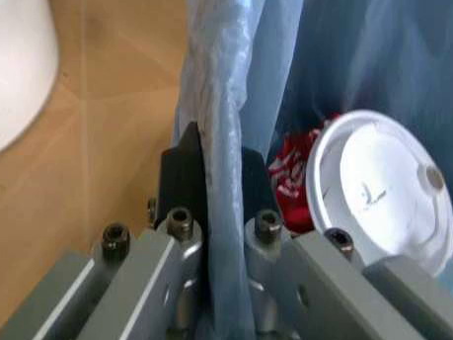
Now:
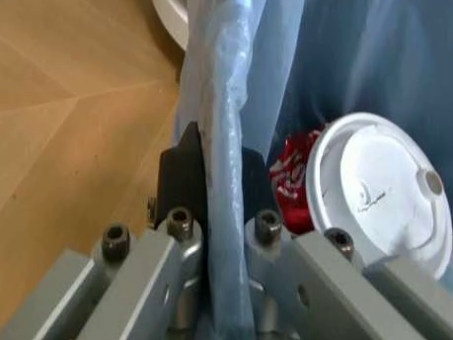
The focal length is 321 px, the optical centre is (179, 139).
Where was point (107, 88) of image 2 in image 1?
hidden
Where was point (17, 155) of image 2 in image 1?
[143, 132]
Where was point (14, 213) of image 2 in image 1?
[145, 180]
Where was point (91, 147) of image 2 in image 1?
hidden
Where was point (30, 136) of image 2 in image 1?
[152, 117]
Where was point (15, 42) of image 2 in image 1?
[132, 39]
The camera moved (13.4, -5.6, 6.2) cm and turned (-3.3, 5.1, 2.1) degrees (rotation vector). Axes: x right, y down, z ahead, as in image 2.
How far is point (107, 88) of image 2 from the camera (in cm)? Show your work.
In image 1: hidden, so can't triangulate
Estimated depth ≈ 54.6 cm
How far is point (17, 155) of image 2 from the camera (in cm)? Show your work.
In image 1: (143, 132)
Lens distortion: small
Corrected for the turn = (143, 132) rotated by (3.3, -5.1, -2.1) degrees = (113, 115)
Shift in x = 113 - 17 = 96 px
Pixels from centre = 113 - 179 = -66 px
Depth = (focal length * move right - pixels from centre * move ahead) / shift = (321 * 13.4 - (-66) * 6.2) / 96 = (4301.4 - (-409.2)) / 96 = 4710.6 / 96 = 49.1 cm
